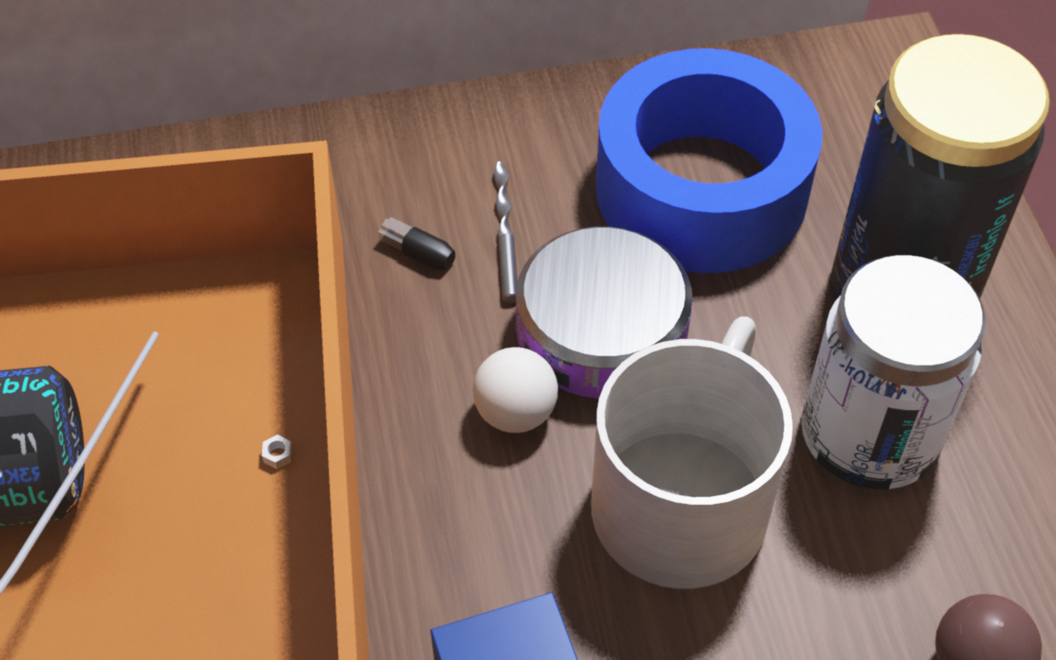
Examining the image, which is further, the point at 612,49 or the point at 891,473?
the point at 612,49

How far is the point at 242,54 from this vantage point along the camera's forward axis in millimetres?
936

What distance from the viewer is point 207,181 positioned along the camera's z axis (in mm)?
733

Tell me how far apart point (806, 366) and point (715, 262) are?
0.07 m

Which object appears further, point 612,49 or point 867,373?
point 612,49

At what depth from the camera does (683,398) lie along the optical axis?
69.2 centimetres

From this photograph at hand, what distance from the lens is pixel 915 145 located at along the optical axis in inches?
25.56

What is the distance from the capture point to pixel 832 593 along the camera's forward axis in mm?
673

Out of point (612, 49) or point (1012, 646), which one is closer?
point (1012, 646)

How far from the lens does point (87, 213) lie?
741 mm

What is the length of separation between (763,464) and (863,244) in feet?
0.38

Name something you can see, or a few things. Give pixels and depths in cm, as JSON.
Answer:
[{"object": "can", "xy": [599, 304], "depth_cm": 72.2}]

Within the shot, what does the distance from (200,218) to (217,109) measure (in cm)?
23.4

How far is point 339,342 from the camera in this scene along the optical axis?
2.194ft

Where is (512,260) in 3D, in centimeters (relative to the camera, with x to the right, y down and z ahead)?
(-0.8, -3.5, 77.3)

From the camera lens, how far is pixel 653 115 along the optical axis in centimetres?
80.3

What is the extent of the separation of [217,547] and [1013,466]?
36.9cm

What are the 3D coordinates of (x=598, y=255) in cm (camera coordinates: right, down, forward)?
(3.4, -3.6, 74.0)
